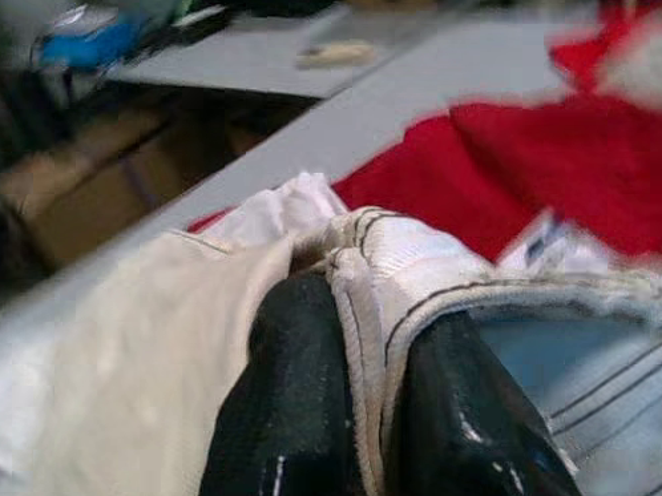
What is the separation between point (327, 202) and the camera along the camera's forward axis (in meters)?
0.47

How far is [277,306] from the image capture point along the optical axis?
0.242ft

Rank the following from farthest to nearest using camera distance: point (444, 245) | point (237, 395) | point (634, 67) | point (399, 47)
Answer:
point (399, 47), point (634, 67), point (444, 245), point (237, 395)

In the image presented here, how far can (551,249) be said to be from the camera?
0.34 metres

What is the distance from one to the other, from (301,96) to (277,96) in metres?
0.05

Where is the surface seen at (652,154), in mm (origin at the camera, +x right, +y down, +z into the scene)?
(196, -57, 335)

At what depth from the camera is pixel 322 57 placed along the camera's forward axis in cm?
91.1

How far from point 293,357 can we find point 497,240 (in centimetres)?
32.8

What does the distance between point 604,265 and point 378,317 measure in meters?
0.29

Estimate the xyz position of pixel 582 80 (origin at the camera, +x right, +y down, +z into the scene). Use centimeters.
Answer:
(27.0, -18.0, 58.8)

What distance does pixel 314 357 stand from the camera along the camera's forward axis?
0.212 ft

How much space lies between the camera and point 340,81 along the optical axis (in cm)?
82.7

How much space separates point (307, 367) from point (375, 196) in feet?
1.28

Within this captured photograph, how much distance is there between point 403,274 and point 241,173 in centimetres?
61.2

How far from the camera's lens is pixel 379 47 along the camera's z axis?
894mm

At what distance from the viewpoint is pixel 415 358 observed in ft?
0.22

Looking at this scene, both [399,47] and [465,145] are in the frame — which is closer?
[465,145]

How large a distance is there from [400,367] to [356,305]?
10 mm

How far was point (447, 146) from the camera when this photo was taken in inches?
16.69

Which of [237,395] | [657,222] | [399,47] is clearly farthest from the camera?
[399,47]

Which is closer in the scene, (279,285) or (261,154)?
(279,285)

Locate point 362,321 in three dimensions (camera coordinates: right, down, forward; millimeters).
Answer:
(4, 10, 73)

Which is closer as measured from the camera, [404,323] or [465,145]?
[404,323]
